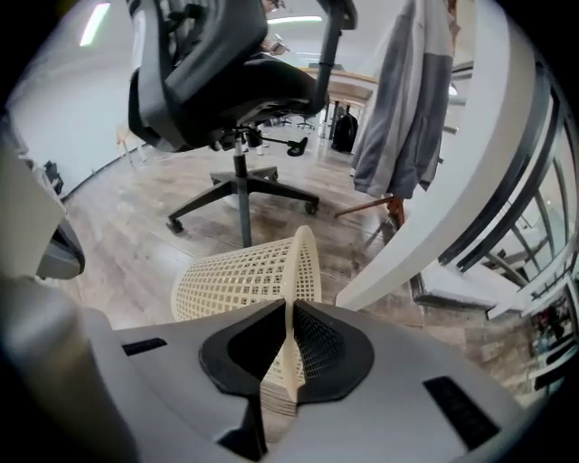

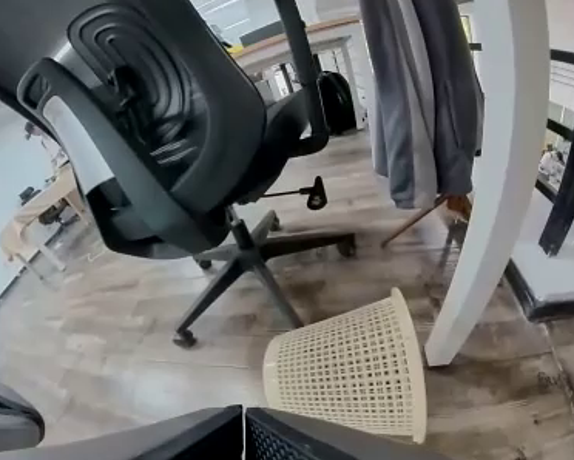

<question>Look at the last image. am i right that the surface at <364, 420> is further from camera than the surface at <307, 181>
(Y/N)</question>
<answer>N</answer>
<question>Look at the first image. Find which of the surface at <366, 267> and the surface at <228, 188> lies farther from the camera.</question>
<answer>That would be the surface at <228, 188>.</answer>
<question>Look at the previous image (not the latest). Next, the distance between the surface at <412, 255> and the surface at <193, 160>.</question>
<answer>Around 171 cm.</answer>
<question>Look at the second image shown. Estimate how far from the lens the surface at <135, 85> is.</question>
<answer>Estimated at 30 cm.</answer>
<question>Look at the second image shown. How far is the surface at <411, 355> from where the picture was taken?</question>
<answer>Somewhere near 27 cm.</answer>
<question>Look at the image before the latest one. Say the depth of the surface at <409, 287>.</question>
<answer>It's about 42 cm away.</answer>
